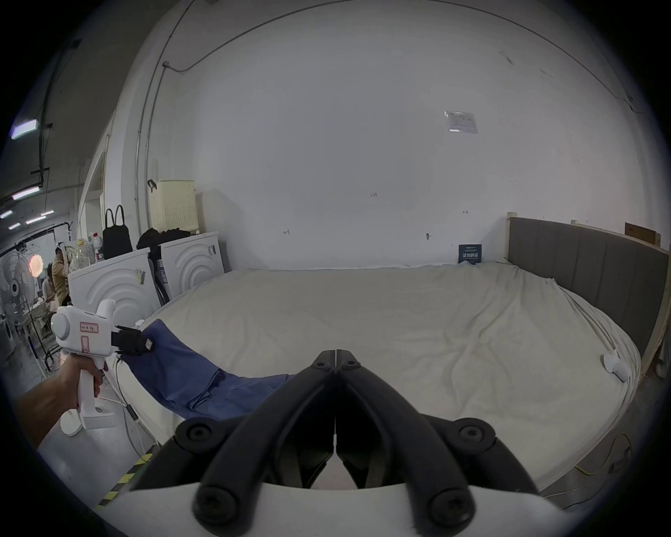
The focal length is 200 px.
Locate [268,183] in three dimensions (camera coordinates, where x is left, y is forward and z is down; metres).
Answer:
(0.511, 1.368, -0.646)

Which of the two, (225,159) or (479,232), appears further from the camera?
(225,159)

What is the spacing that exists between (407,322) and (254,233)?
1.358 metres

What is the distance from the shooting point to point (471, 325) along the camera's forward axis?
0.494 m

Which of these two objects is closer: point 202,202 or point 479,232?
point 479,232

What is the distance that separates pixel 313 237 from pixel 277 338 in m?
0.939

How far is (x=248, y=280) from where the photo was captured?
1.163 m

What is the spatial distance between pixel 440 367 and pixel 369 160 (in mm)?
1227

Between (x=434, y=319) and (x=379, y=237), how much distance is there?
32.10 inches

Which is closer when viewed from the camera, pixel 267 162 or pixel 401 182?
pixel 401 182

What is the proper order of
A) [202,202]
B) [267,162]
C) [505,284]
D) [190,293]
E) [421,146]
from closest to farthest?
1. [505,284]
2. [190,293]
3. [421,146]
4. [267,162]
5. [202,202]

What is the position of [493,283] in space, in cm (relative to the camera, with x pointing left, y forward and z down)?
(-73.5, 73.6, 6.8)

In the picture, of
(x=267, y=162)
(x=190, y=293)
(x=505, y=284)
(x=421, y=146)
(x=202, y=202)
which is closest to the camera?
(x=505, y=284)

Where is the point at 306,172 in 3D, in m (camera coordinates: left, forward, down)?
(0.208, 1.285, -0.677)

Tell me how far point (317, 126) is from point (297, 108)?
0.803 ft

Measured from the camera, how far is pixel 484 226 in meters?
1.095

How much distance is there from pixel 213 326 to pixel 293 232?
36.80 inches

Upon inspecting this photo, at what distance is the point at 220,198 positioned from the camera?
59.24 inches

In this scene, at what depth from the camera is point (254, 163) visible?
4.426ft

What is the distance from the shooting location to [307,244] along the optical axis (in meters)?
1.425

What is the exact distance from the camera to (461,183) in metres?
1.064

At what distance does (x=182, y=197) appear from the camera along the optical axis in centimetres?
127.5

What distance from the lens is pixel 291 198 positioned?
136.0cm
